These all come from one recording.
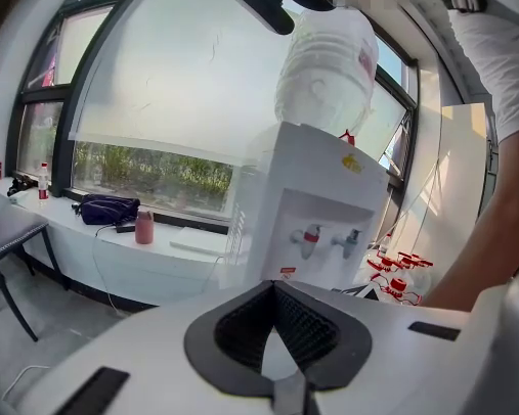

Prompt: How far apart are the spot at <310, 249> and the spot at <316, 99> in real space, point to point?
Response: Around 0.287 m.

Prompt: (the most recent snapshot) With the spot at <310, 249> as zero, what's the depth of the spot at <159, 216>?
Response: Around 0.537 m.

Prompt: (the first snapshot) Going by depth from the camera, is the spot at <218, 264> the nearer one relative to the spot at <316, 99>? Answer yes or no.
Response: No.

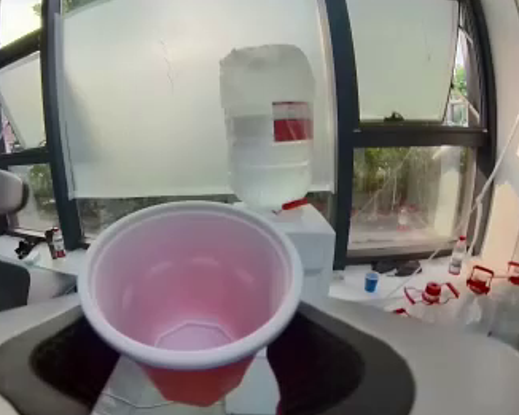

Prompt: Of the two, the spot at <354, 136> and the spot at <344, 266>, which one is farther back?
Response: The spot at <344, 266>.

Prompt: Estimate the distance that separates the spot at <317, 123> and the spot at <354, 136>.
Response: Around 0.188 m.

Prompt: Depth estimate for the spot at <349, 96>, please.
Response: Around 1.051 m.

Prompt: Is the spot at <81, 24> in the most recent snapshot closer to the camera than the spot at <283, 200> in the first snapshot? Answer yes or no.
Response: No.

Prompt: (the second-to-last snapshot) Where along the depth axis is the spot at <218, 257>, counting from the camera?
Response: Around 0.621 m.

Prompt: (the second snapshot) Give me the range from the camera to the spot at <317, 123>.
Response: Around 1.175 m.

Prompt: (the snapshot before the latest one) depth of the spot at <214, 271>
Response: Around 0.582 m.

